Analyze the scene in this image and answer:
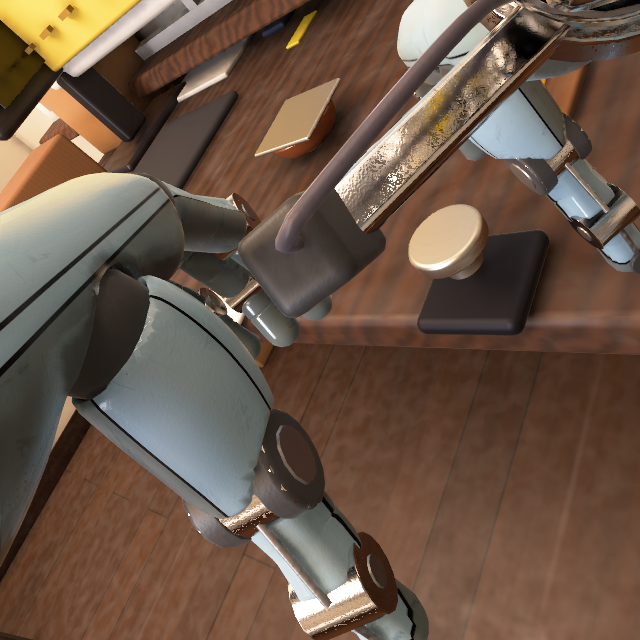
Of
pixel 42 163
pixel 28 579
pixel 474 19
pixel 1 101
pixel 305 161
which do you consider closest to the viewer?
pixel 474 19

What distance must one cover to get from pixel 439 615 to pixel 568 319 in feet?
3.019

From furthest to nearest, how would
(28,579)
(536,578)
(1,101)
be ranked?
(28,579)
(1,101)
(536,578)

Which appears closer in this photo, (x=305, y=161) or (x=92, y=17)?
(x=305, y=161)

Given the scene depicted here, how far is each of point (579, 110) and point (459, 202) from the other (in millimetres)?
125

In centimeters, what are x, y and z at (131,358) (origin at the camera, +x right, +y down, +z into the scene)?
(-3.2, 0.7, 10.2)

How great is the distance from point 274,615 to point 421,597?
1.282 ft

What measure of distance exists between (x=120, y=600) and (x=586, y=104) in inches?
71.04

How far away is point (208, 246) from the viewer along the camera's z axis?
0.184m

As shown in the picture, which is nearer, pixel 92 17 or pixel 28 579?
pixel 92 17

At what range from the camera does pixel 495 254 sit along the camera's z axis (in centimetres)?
45.6

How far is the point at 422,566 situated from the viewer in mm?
1207

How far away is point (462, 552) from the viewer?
1170 millimetres

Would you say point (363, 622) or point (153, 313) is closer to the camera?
point (153, 313)

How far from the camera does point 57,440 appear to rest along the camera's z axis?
2418mm

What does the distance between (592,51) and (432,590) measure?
3.962 feet

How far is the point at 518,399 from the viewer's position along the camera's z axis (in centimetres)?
127.8

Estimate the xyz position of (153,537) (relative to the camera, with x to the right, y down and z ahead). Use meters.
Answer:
(-0.512, 0.669, 1.818)

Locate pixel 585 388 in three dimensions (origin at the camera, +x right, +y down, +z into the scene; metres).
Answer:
(0.537, 0.139, 1.195)

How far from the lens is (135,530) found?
1.897 metres

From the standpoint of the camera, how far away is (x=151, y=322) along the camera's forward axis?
0.342ft

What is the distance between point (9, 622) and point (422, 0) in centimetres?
247.0

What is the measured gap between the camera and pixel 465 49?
162 mm
